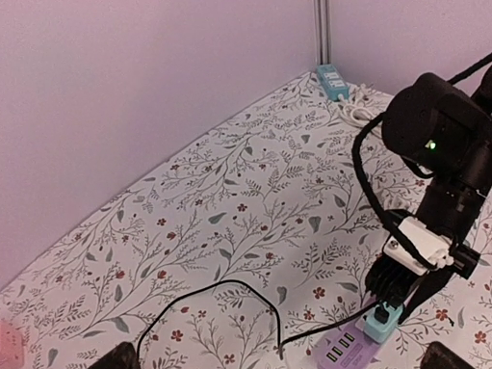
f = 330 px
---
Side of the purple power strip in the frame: right.
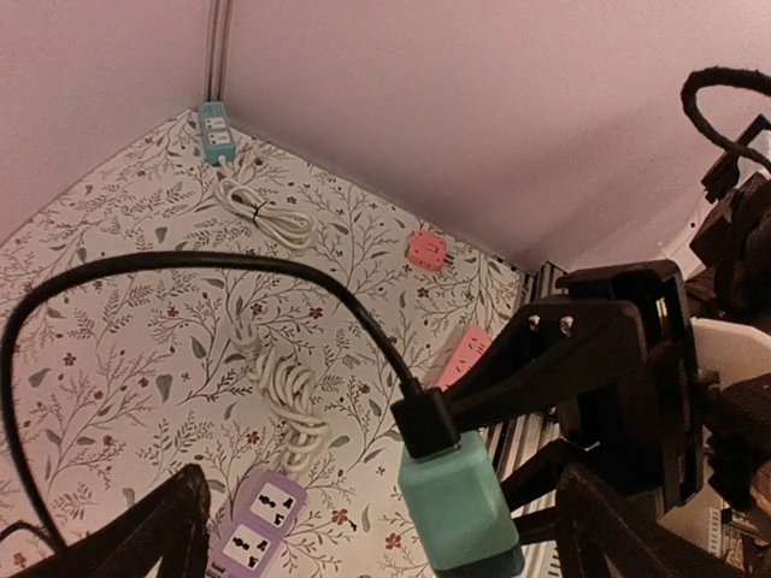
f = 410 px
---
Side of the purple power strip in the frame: left.
